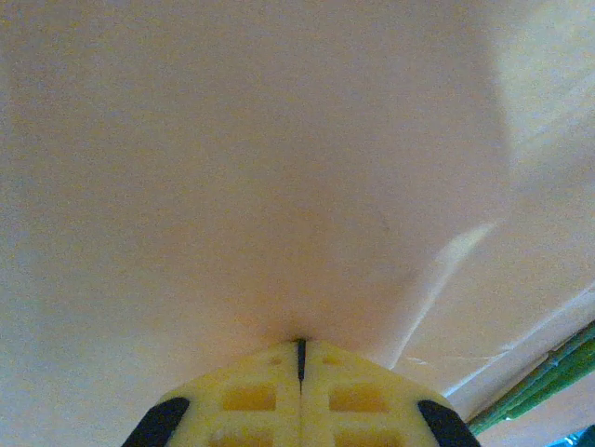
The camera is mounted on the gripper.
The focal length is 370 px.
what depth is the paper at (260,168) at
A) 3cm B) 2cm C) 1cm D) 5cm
D
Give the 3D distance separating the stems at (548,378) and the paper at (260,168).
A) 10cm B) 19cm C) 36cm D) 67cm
B
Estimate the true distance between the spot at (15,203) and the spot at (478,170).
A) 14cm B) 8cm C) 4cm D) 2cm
B
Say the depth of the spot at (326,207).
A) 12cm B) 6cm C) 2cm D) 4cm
B
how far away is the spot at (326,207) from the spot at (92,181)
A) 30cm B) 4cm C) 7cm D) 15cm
B
